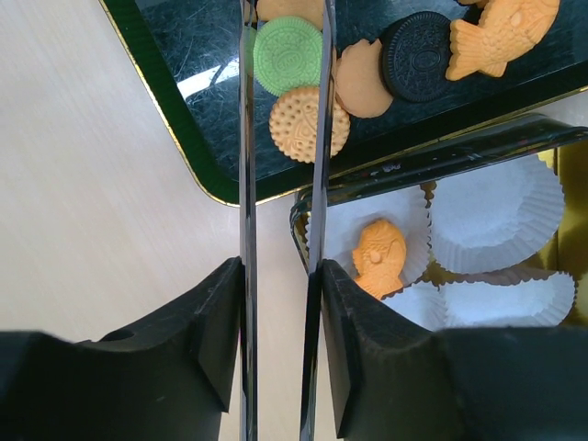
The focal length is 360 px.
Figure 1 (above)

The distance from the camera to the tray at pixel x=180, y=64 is two hundred seventeen millimetres.
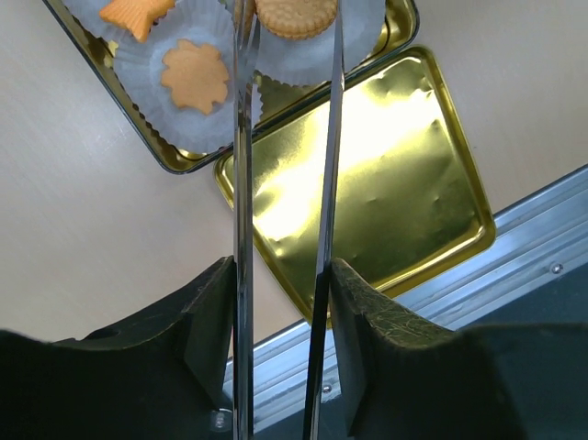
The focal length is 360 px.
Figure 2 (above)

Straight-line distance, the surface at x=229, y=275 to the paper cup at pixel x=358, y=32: one hundred eighty-three millimetres.
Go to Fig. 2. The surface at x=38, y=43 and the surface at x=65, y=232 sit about one hundred thirty-one millimetres from each other.
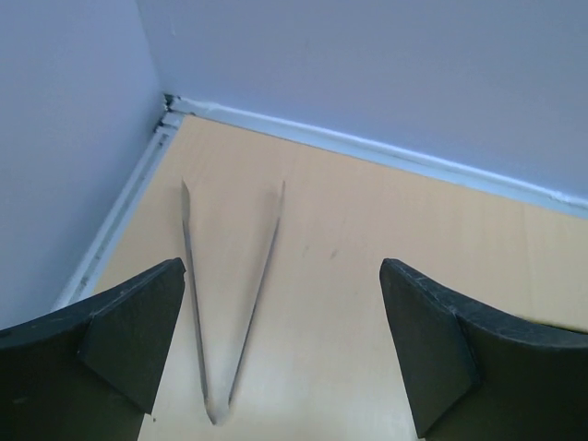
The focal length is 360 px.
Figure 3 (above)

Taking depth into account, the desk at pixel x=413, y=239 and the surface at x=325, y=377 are two hundred seven millimetres apart.
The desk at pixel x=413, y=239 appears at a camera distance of four hundred sixty-seven millimetres.
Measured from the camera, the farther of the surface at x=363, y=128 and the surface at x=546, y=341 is the surface at x=363, y=128.
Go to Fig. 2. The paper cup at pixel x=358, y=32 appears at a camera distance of two hundred twenty-nine millimetres.
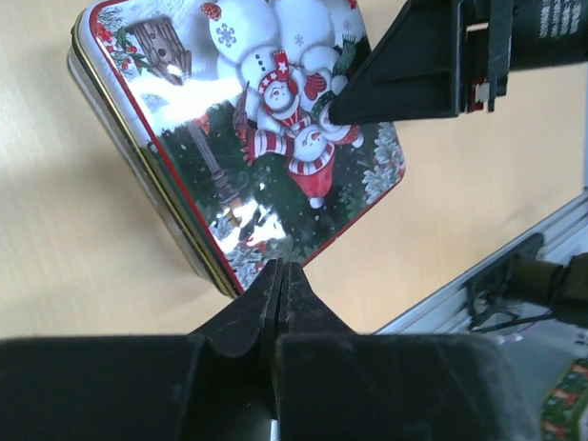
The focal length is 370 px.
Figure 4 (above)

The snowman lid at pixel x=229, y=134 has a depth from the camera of one hundred ninety-five millimetres.
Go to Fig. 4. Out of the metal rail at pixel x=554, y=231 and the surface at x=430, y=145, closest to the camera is the surface at x=430, y=145.
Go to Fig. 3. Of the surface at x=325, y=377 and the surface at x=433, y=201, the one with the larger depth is the surface at x=433, y=201.
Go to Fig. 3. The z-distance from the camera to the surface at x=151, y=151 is five hundred thirteen millimetres.
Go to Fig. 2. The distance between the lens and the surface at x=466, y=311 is three hundred thirty-seven millimetres.
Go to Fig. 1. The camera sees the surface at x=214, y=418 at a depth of ninety-five millimetres.
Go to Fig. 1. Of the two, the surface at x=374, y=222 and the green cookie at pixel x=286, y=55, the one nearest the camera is the green cookie at pixel x=286, y=55.
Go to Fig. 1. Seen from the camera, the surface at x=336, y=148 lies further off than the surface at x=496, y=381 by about one hundred eighty-nine millimetres.
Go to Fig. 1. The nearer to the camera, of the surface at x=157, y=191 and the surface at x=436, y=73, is the surface at x=436, y=73.
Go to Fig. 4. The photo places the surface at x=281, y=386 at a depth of thirty-two millimetres.
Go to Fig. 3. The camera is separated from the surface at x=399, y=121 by four hundred ninety-six millimetres.
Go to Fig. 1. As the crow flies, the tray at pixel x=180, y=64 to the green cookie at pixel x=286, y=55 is sixty-nine millimetres.
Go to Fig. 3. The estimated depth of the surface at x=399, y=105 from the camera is four hundred seventy-four millimetres.
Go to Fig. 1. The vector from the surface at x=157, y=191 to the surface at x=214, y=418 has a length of one hundred ninety-seven millimetres.
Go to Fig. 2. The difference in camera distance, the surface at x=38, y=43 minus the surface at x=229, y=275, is ninety-four millimetres.
